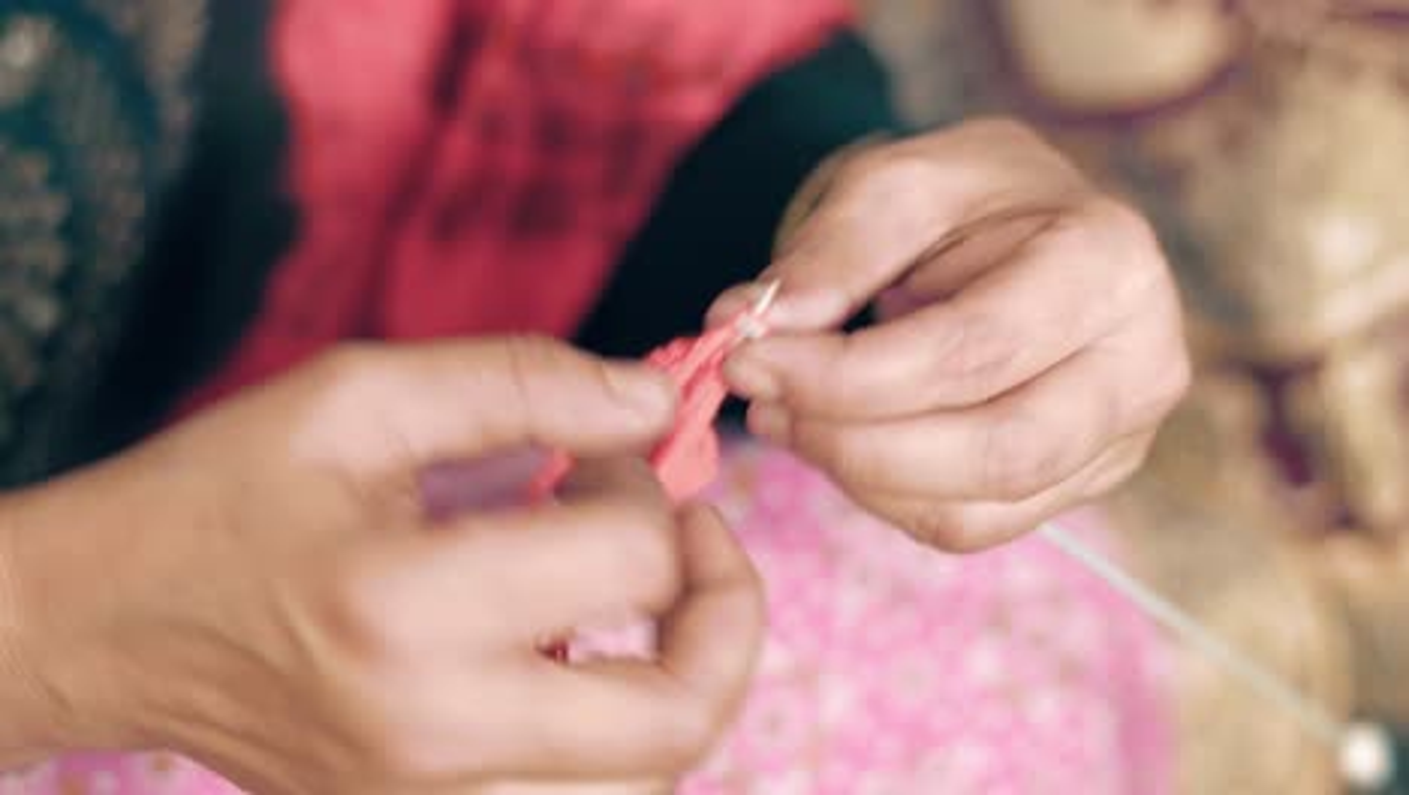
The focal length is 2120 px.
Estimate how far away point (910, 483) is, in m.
0.330
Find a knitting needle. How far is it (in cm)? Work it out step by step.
Location: (1317, 721)
Opposite edges: (751, 311), (1389, 775)
Span in the image = sqrt((1389 - 751)^2 + (775 - 311)^2) = 789 px
Actual span: about 19.0 cm
Distance from the camera = focal length * actual span / span in the image = 2120 * 19.0 / 789 = 51.1 cm
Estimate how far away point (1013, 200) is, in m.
0.357
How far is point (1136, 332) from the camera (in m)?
0.346
